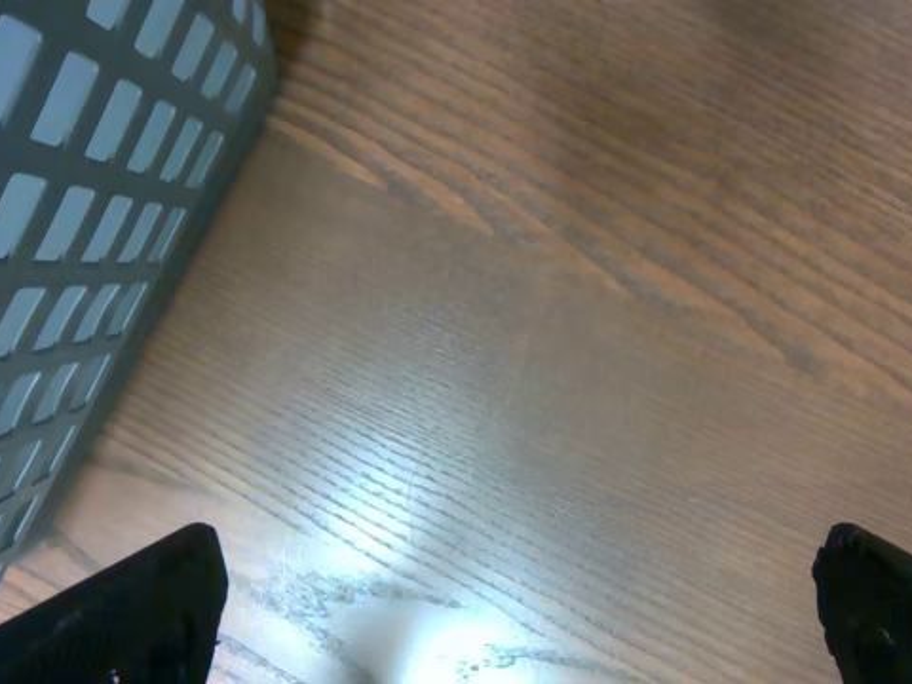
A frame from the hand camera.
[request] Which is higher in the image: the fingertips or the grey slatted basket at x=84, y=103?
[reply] the grey slatted basket at x=84, y=103
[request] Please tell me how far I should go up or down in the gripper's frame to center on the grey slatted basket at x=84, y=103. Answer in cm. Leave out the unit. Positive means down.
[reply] -5.7
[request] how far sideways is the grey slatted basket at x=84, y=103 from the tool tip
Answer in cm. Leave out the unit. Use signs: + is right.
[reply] -12.3
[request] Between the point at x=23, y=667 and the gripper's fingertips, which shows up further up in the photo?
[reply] the gripper's fingertips
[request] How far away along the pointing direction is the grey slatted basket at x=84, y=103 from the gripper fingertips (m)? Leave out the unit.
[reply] 0.118
